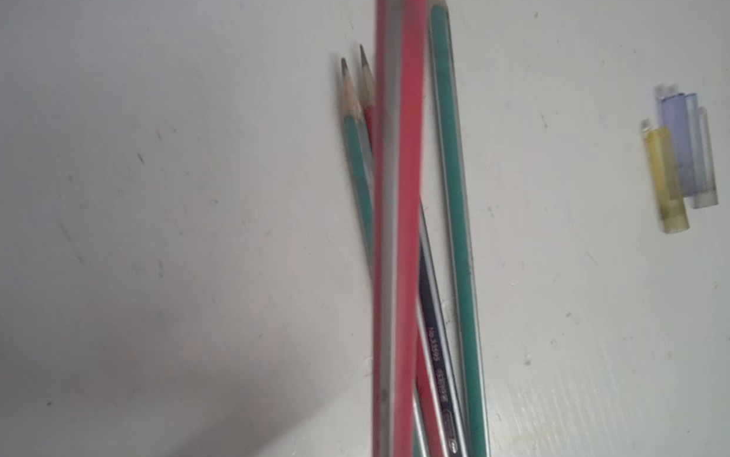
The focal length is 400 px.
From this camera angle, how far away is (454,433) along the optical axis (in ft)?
0.45

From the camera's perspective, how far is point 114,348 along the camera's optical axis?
10.0cm

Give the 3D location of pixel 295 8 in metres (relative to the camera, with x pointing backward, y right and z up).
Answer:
(-0.134, -0.021, 0.062)

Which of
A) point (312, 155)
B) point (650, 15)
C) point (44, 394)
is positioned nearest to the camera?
point (44, 394)

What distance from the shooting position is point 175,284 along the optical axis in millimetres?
108

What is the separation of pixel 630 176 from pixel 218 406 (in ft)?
0.67

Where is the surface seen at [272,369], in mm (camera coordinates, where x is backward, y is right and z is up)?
(-115, -28, -41)

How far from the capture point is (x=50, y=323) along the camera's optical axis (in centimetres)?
9.5

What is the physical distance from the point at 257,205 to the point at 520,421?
5.05 inches

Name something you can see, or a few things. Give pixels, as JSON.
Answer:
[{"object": "red pencil", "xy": [406, 153]}]

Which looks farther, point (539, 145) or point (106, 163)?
point (539, 145)

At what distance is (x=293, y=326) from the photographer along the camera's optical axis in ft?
0.39

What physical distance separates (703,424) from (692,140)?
0.477 feet

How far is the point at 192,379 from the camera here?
106 mm

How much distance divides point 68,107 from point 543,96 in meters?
0.17

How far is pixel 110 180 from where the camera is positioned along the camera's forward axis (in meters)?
0.11

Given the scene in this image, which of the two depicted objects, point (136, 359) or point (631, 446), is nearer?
point (136, 359)

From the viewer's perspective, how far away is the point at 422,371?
5.34 inches
